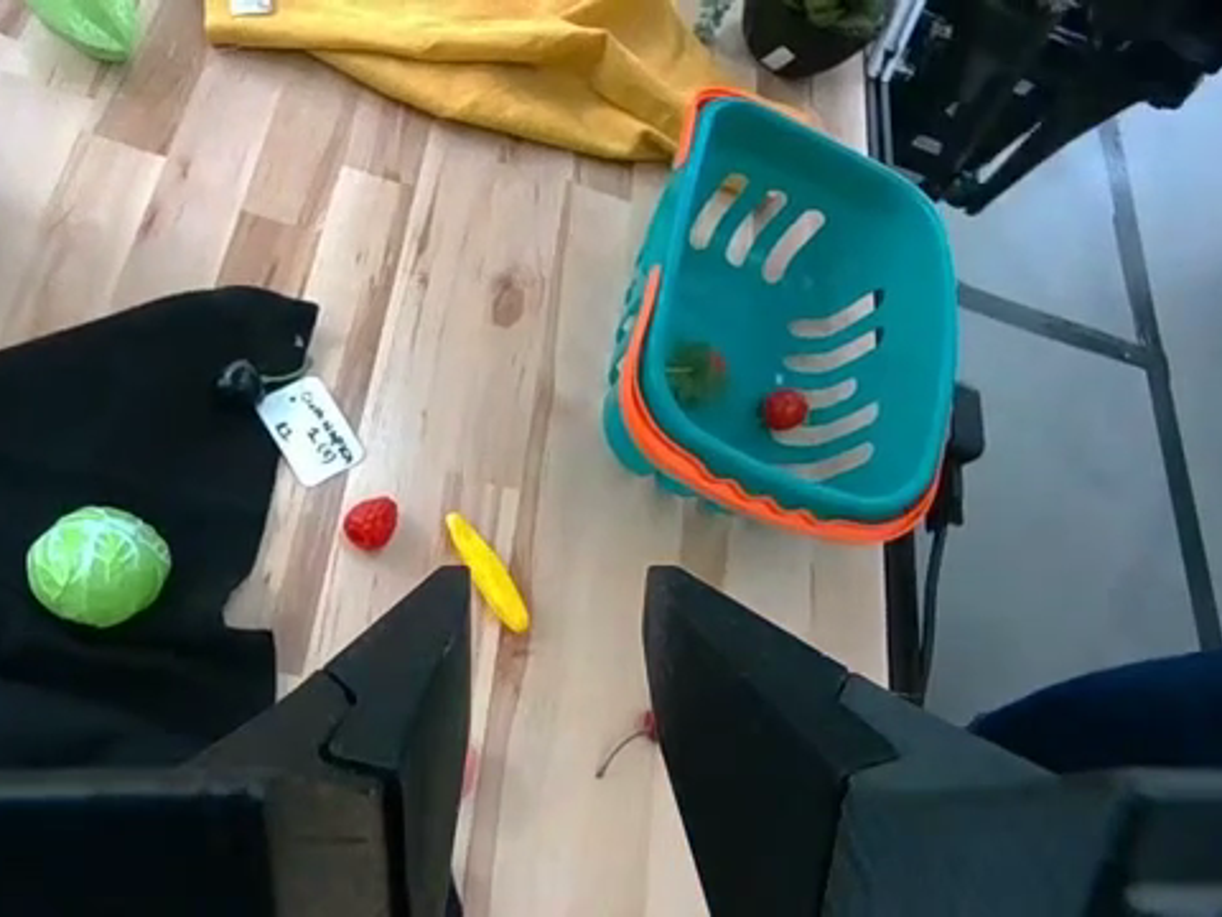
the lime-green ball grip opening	4.7 cm
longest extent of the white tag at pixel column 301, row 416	5.0 cm
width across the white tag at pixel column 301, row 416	3.4 cm
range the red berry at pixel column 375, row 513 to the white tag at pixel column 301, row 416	6.5 cm
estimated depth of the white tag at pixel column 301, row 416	40.9 cm
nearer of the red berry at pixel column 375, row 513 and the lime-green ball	the lime-green ball
